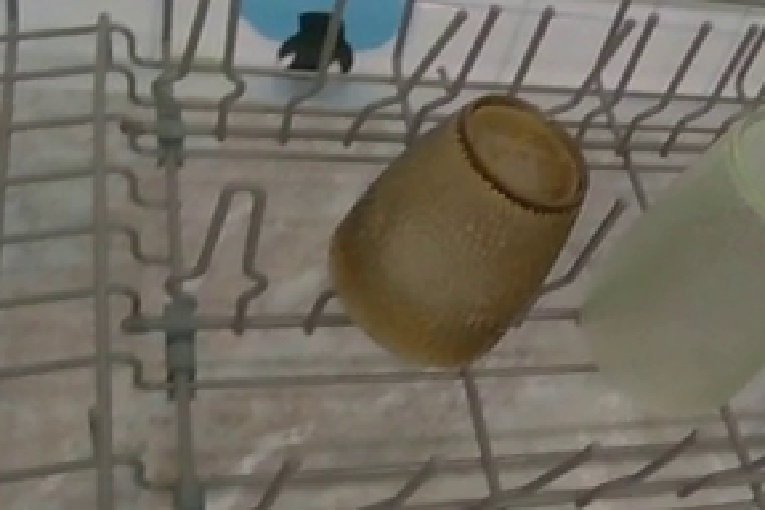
1. Which side of the amber translucent tumbler @ 450,243, left or right from the camera's view, can a gripper come in from sideways with no risk of bumping the pale green translucent tumbler @ 745,243?
Left
2. Looking at a transparency of this image from its reverse side, is the rack @ 19,322 to the left or right?
Right
3. If x increases rightward in the image, is the image x of the amber translucent tumbler @ 450,243 minus the image x of the pale green translucent tumbler @ 745,243 positive or negative?
Negative
